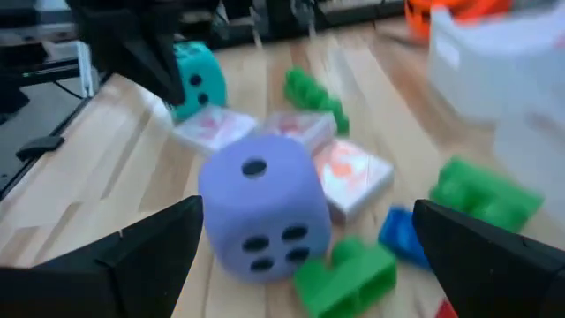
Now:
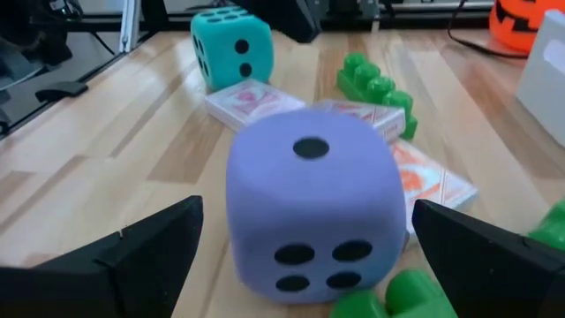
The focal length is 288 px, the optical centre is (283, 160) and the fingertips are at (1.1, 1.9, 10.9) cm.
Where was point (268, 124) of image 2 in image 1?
[223, 155]
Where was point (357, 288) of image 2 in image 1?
[309, 258]
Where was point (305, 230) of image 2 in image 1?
[259, 225]
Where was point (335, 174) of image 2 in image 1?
[273, 184]
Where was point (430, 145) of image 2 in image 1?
[362, 135]
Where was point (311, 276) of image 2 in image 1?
[273, 257]
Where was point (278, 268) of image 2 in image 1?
[248, 255]
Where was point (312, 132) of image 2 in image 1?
[255, 155]
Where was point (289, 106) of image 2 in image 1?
[244, 125]
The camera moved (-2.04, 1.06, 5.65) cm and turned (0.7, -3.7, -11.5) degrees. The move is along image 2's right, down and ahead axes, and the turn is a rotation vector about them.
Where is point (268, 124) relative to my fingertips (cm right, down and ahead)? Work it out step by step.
In image 1: (223, 155)
Lens distortion: small
With the camera's turn undone = (223, 155) rotated by (-0.7, 3.7, 11.5) degrees = (244, 149)
Parallax in y = 149 - 124 = 25 px
Pixels from centre = 149 - 160 = -11 px
Depth = (focal length × move down - pixels from centre × move ahead) / parallax = (288 × 1.06 - (-11) × 5.65) / 25 = (305.28 - (-62.15)) / 25 = 367.43 / 25 = 14.7 cm
Right of the camera = (x - centre x) × depth / focal length = (268 - 283) × 14.7 / 288 = -0.8 cm
Down from the camera = (y - centre y) × depth / focal length = (124 - 160) × 14.7 / 288 = -1.8 cm
Offset = (right, down, depth) - fingertips = (-0.8, -1.8, 14.7) - (1.1, 1.9, 10.9) = (-1.9, -3.7, 3.8) cm
Between the fingers? no
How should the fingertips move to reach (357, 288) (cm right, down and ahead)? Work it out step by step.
In image 1: (309, 258)
Lens distortion: small
With the camera's turn undone = (309, 258) rotated by (-0.7, 3.7, 11.5) degrees = (307, 268)
Parallax in x = 307 - 357 = -50 px
Pixels from centre = 307 - 283 = 24 px
Depth = (focal length × move right - pixels from centre × move ahead) / parallax = (288 × (-2.04) - 24 × 5.65) / (-50) = (-587.52 - 135.6) / (-50) = -723.12 / (-50) = 14.5 cm
Right of the camera = (x - centre x) × depth / focal length = (357 - 283) × 14.5 / 288 = 3.7 cm
Down from the camera = (y - centre y) × depth / focal length = (288 - 160) × 14.5 / 288 = 6.4 cm
Offset = (right, down, depth) - fingertips = (3.7, 6.4, 14.5) - (1.1, 1.9, 10.9) = (2.6, 4.5, 3.6) cm
Between the fingers? no
